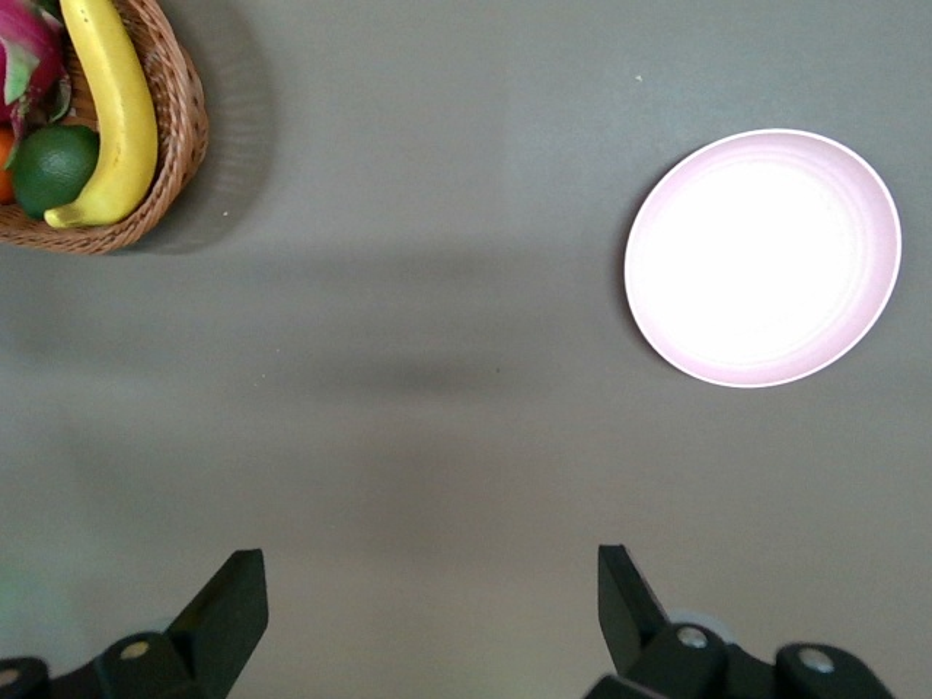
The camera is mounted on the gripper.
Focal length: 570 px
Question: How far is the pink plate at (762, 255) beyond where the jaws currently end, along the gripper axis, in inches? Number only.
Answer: 11.2

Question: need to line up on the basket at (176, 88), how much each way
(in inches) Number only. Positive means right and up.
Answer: [-8.1, 8.9]

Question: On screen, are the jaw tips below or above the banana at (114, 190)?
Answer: below

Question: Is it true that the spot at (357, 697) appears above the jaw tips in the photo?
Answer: no

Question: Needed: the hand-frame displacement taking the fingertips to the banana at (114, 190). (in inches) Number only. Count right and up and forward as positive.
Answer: [-10.8, 6.1, 12.2]

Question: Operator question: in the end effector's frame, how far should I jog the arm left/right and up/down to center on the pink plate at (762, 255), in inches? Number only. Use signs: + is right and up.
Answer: [9.5, 4.0]

